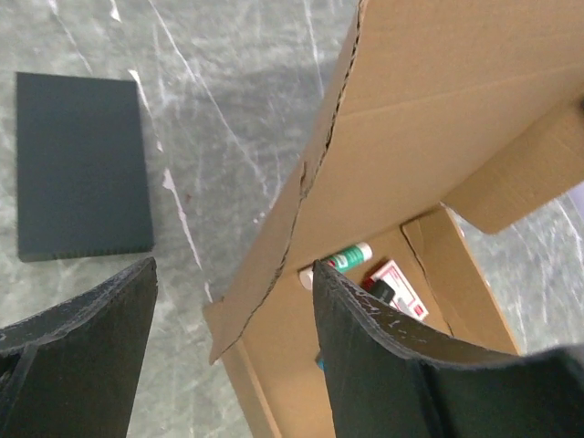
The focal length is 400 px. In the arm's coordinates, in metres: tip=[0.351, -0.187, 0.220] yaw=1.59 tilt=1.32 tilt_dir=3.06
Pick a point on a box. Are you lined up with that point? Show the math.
Box: at (453, 128)
Where the gripper would land if lowered vertically: (151, 333)
Offset right in the image ≈ 0.130 m
Offset up in the image ≈ 0.097 m
Image right, in the arm's axes = (cos(yaw), sin(yaw)) = (cos(1.59), sin(1.59)) = (-0.019, 1.000)
Image up, in the arm's axes = (-sin(yaw), cos(yaw)) = (-1.000, -0.019)
Move = offset right × image right + offset up × image up = 0.130 × (-0.019, 1.000) + 0.097 × (-1.000, -0.019) = (-0.099, 0.128) m
Target = tip + move = (0.351, -0.187) + (-0.099, 0.128) = (0.252, -0.059) m
Distance to move = √((-0.099)² + 0.128²) = 0.162 m
Lined up (within 0.02 m)? 0.162 ≥ 0.02, so no
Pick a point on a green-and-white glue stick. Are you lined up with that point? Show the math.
Green-and-white glue stick: at (357, 259)
Where the gripper would land if lowered vertically: (151, 333)
Offset right in the image ≈ 0.196 m
Offset up in the image ≈ 0.082 m
Image right, in the arm's axes = (cos(yaw), sin(yaw)) = (cos(1.59), sin(1.59)) = (-0.019, 1.000)
Image up, in the arm's axes = (-sin(yaw), cos(yaw)) = (-1.000, -0.019)
Move = offset right × image right + offset up × image up = 0.196 × (-0.019, 1.000) + 0.082 × (-1.000, -0.019) = (-0.086, 0.194) m
Target = tip + move = (0.351, -0.187) + (-0.086, 0.194) = (0.265, 0.007) m
Distance to move = √((-0.086)² + 0.194²) = 0.212 m
Lined up (within 0.02 m)? 0.212 ≥ 0.02, so no
